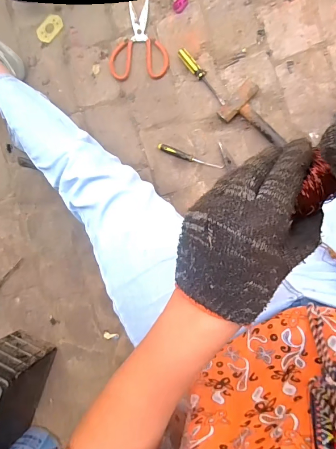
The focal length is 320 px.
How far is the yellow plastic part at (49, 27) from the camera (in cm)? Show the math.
Edges: (60, 16), (39, 40)
Physical size across the line of sight ≈ 8.0 cm
Size in pixels = √((60 − 39)² + (40 − 16)²) = 32 px
Depth = focal length × physical size ÷ size in pixels = 320 × 8.0 ÷ 32 = 80.0 cm
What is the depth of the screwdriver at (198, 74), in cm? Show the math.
Edges: (178, 50), (224, 102)
Physical size across the line of sight ≈ 16.4 cm
Size in pixels = √((224 − 178)² + (102 − 50)²) = 69 px
Depth = focal length × physical size ÷ size in pixels = 320 × 16.4 ÷ 69 = 76.1 cm
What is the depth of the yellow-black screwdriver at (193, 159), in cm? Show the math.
Edges: (158, 145), (220, 169)
Physical size across the line of sight ≈ 15.9 cm
Size in pixels = √((220 − 158)² + (169 − 145)²) = 66 px
Depth = focal length × physical size ÷ size in pixels = 320 × 15.9 ÷ 66 = 77.1 cm
